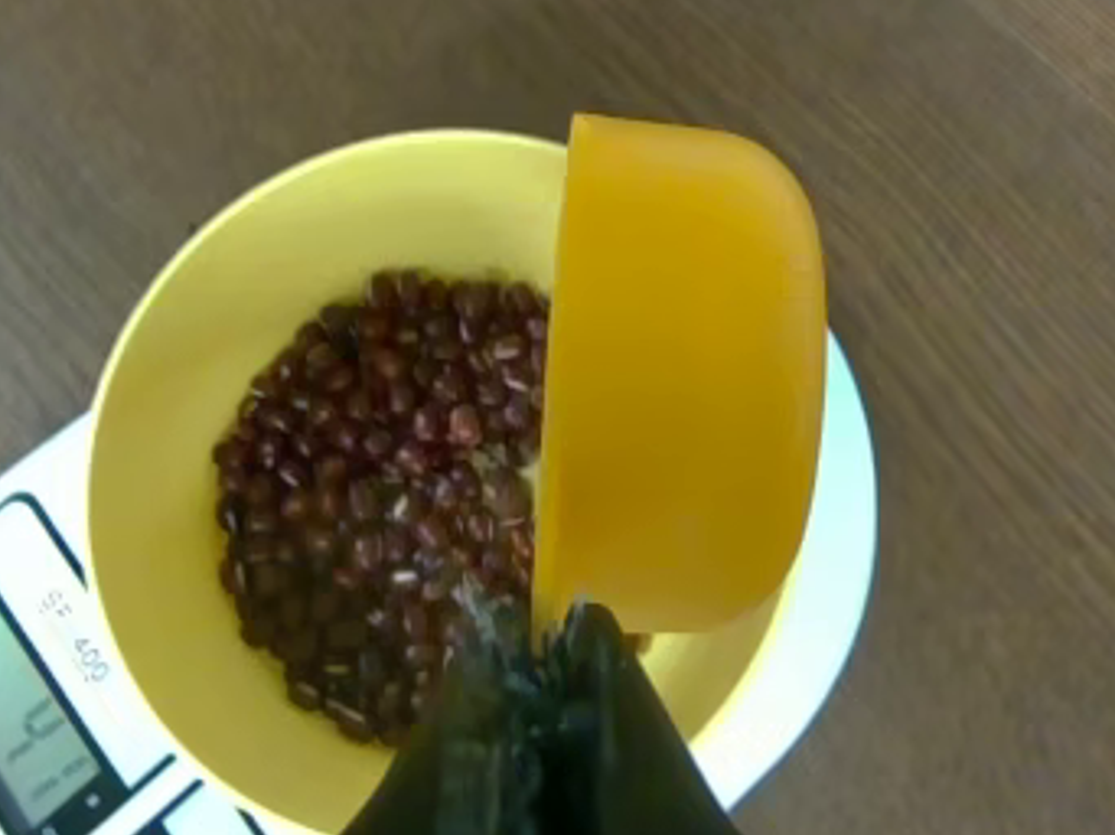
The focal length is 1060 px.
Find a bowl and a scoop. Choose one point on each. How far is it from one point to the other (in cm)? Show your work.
Bowl: pixel (418, 200), depth ≈ 20.6 cm
Scoop: pixel (686, 347), depth ≈ 11.0 cm
Difference across the image ≈ 4.5 cm
Depth difference = 20.6 - 11.0 = 9.6 cm
Total distance = √(difference across the image² + depth difference²) = √(4.5² + 9.6²) = 10.6 cm
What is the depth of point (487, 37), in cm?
30.2
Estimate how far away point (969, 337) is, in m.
0.274
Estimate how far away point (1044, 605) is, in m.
0.250
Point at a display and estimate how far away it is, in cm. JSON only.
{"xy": [40, 758], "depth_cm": 21.5}
